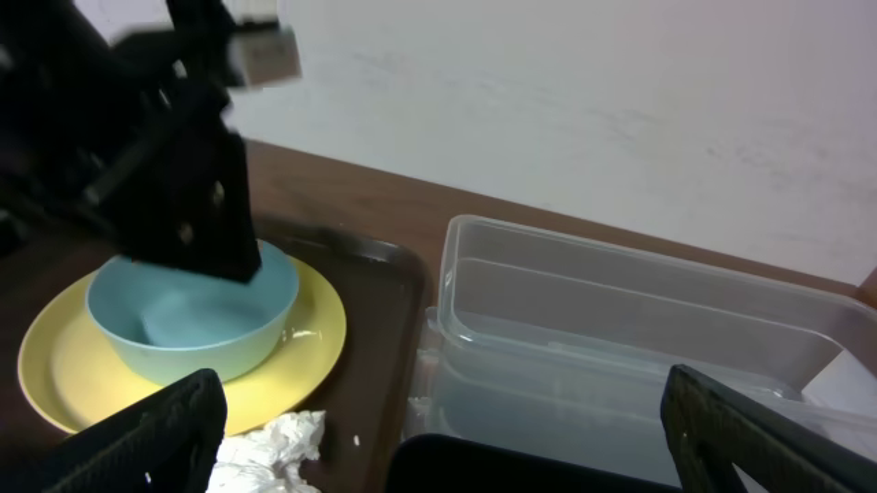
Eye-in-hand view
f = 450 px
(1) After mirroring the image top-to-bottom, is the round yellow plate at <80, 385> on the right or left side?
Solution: left
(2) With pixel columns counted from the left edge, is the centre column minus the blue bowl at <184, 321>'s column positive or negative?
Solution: positive
